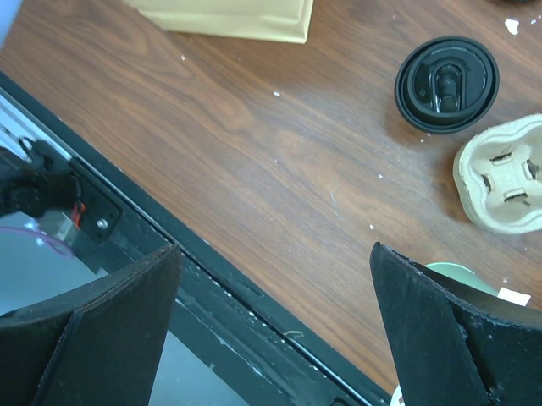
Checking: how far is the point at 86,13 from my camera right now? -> About 511mm from the camera.
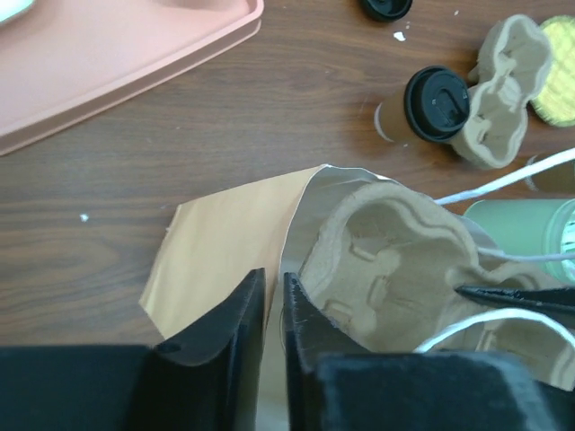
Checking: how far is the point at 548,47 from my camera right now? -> About 500mm from the camera.
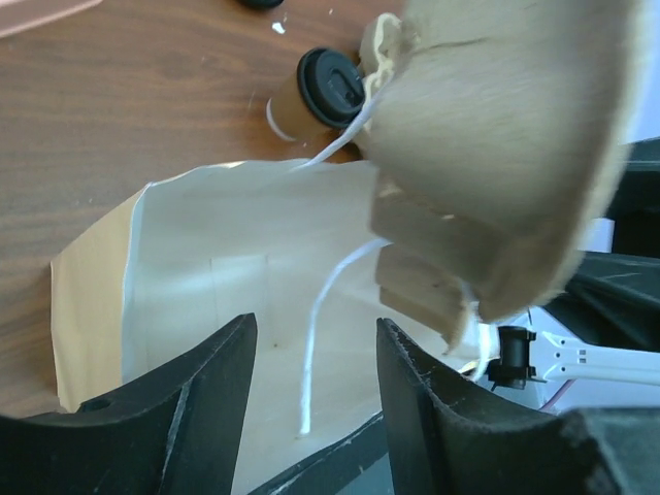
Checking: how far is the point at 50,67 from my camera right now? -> About 347mm from the camera.
